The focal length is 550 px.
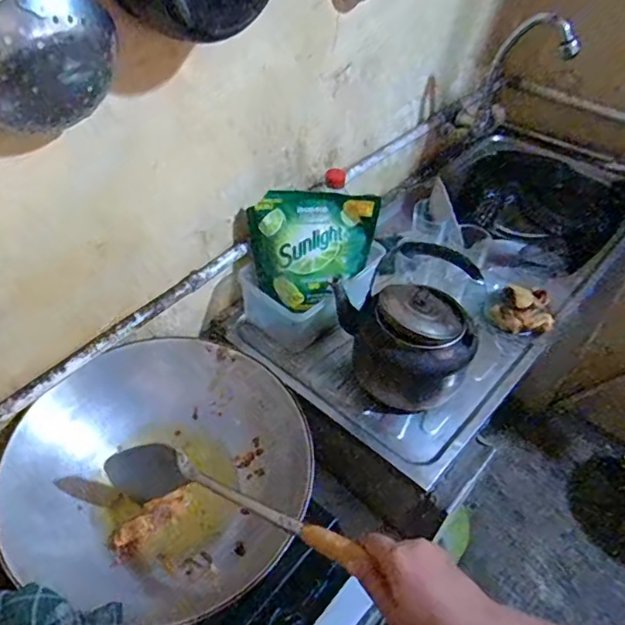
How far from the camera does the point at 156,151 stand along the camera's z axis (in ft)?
2.289

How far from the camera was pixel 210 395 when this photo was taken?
79.9 cm

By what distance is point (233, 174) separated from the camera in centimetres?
82.2

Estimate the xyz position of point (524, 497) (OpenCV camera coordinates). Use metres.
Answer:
(0.598, 0.527, 1.572)

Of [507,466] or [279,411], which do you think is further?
[507,466]

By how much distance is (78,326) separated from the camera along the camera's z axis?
2.418 ft

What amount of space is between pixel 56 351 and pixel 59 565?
269 mm

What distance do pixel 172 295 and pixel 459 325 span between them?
42.0 cm

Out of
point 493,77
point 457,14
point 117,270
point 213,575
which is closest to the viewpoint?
point 213,575

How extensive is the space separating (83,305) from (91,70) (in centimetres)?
33.0

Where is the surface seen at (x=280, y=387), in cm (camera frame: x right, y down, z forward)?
(-4.6, 10.4, 75.7)

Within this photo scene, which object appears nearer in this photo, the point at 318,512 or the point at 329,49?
the point at 318,512

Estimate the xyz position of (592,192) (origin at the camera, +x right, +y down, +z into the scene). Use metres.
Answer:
(0.647, -0.276, 1.308)

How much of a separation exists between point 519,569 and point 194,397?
3.521 feet

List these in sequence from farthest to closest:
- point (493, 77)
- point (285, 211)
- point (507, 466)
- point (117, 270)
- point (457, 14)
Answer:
point (507, 466) → point (493, 77) → point (457, 14) → point (285, 211) → point (117, 270)

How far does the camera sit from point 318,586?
707mm

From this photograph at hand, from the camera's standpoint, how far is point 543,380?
1684 mm

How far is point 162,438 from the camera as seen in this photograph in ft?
2.531

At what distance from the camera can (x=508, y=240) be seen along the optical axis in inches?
50.16

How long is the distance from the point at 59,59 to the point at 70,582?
1.803 feet

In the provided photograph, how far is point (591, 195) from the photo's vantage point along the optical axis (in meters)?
1.312

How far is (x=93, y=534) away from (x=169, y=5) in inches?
23.75

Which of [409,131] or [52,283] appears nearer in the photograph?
[52,283]
